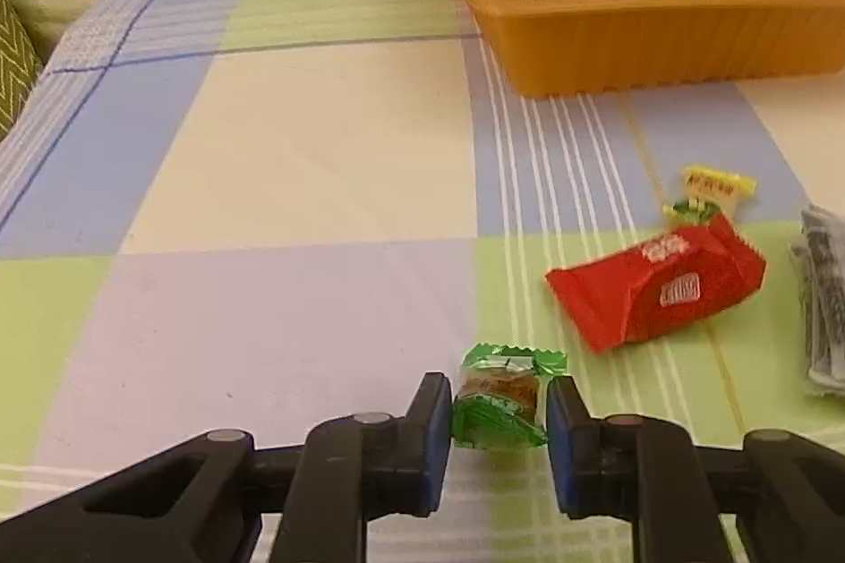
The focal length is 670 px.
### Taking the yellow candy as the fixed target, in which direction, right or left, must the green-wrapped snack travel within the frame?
right

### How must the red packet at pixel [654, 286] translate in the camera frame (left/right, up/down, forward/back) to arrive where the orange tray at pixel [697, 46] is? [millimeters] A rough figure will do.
right by 51, up by 109 and forward by 113

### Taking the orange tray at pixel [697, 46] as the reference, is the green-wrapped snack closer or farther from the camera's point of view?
closer

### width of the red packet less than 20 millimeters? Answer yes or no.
no

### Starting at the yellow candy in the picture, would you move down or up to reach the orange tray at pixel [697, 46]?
up

